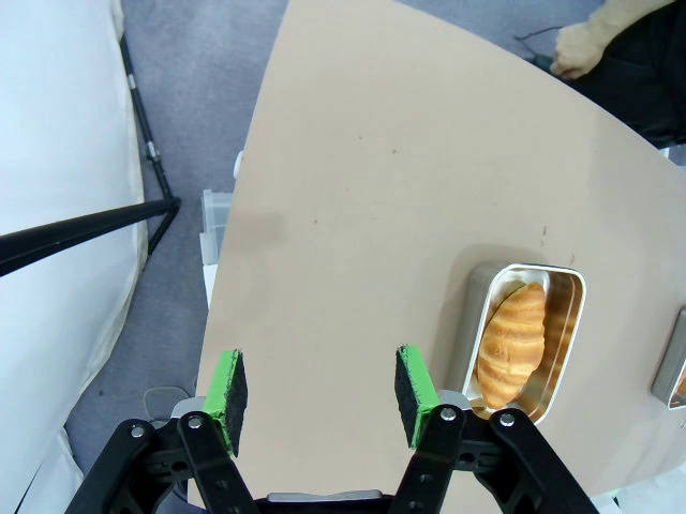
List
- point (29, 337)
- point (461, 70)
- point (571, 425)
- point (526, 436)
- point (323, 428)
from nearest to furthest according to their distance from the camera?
1. point (526, 436)
2. point (461, 70)
3. point (323, 428)
4. point (571, 425)
5. point (29, 337)

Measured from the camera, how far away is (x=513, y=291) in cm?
38.9

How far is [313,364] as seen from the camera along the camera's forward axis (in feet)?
1.238

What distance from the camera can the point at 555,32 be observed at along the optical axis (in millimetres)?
1263

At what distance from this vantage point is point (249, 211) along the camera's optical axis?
1.122 ft

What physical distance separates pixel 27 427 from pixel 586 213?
1318 mm

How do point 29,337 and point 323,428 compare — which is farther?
point 29,337

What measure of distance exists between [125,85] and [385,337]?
1.469 meters

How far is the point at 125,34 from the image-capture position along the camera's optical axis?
3.876ft

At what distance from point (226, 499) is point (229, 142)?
54.24 inches

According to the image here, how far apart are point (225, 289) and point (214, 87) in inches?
46.72

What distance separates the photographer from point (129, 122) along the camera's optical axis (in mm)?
1265

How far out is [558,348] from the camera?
1.248 ft

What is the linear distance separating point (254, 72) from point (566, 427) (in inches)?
54.84

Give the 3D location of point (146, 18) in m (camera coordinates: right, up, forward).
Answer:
(-0.739, 0.970, 1.184)

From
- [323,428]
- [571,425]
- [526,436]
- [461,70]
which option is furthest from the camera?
[571,425]

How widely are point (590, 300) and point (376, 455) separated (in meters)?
0.325

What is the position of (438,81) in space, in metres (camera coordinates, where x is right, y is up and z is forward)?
(0.103, 0.181, 0.345)

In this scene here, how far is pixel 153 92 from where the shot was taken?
1246 millimetres

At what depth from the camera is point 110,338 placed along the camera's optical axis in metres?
1.291

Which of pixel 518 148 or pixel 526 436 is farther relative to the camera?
pixel 518 148

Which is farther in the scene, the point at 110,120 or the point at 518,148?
the point at 110,120

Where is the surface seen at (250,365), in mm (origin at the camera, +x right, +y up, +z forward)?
(-83, -99, 368)
